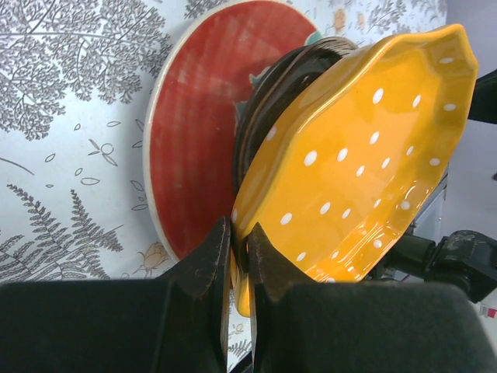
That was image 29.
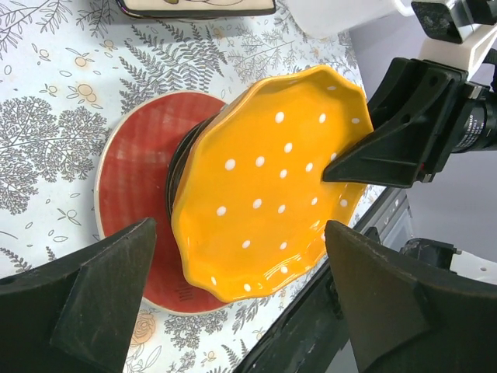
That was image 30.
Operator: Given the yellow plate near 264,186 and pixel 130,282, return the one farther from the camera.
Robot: The yellow plate near 264,186.
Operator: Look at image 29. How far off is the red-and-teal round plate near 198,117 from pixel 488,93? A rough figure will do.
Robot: 22 centimeters.
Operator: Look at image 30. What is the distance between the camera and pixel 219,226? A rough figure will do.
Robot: 23 centimeters.
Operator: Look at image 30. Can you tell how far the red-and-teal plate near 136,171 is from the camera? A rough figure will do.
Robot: 27 centimeters.
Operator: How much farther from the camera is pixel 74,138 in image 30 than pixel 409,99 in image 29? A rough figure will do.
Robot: 7 centimeters.
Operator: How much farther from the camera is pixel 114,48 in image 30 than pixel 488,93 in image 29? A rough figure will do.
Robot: 5 centimeters.
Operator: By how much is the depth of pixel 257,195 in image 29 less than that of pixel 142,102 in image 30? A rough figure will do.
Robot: 17 centimeters.
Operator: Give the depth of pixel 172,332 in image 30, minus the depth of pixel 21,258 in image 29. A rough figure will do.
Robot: 14 centimeters.
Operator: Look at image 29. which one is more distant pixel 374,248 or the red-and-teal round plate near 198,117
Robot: Pixel 374,248.
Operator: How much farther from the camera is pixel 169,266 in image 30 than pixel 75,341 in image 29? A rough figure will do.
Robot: 25 centimeters.
